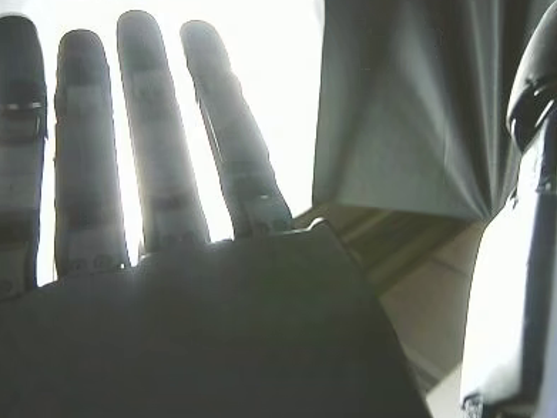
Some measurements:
1. What's the depth to the surface at (401,90)?
100 cm
2. Hey, which is nearer the camera, the surface at (436,238) or the surface at (324,77)?
The surface at (324,77)
3. Camera distance of the surface at (513,53)?
89 cm
4. Checking: how far is the surface at (392,87) from my camera right now?
100 cm
5. I want to know how far the surface at (379,37) is from the camera.
91 cm
6. Please report the distance between the lens and the surface at (476,149).
104 cm
